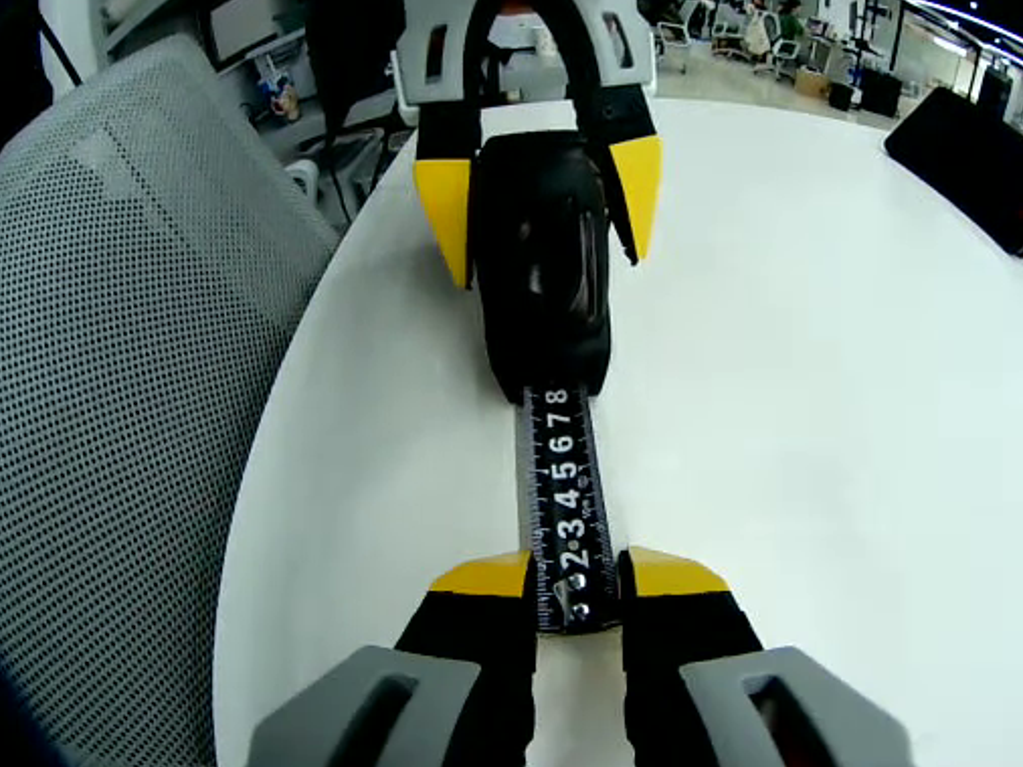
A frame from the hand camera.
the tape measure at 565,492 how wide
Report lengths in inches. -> Close to 0.9 in.
